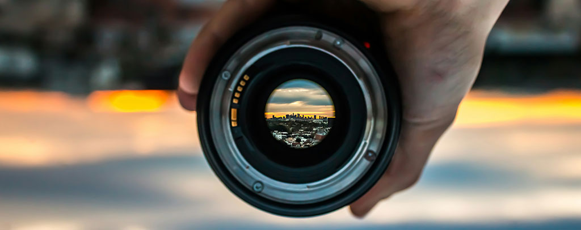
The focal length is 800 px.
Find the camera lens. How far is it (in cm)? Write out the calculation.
Position in the image: (298, 116)
Edges: (200, 93), (395, 139)
Span in pixels = sqrt((395 - 200)**2 + (139 - 93)**2) = 200 px
Actual span ~ 7.4 cm
Depth = focal length * actual span / span in pixels = 800 * 7.4 / 200 = 29.6 cm
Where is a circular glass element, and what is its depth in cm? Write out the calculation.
Position in the image: (299, 113)
Edges: (276, 88), (323, 139)
Span in pixels = sqrt((323 - 276)**2 + (139 - 88)**2) = 69 px
Actual span ~ 2.6 cm
Depth = focal length * actual span / span in pixels = 800 * 2.6 / 69 = 30.1 cm
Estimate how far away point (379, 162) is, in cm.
29.0
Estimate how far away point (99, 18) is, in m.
0.38
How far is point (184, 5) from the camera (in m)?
0.37
